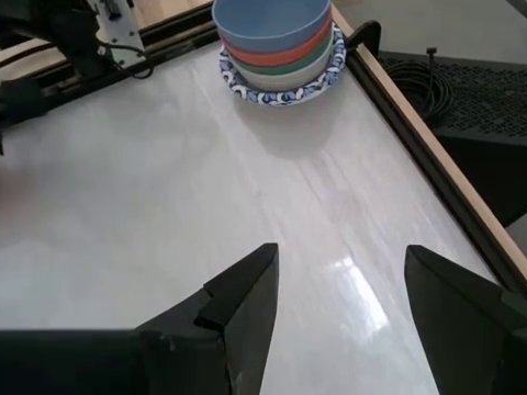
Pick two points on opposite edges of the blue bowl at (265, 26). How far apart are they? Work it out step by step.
True span ~ 13.6 cm
Edges: (217, 26), (322, 26)
Span in the image = 322 - 217 = 105 px
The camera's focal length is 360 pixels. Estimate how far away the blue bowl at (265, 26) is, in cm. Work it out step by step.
Depth = focal length * true span / span in the image = 360 * 13.6 / 105 = 46.6 cm
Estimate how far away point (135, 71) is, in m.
0.575
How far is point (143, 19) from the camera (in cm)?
62.5
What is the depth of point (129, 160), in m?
0.517
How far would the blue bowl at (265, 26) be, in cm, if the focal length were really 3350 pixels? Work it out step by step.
Depth = focal length * true span / span in the image = 3350 * 13.6 / 105 = 433.9 cm
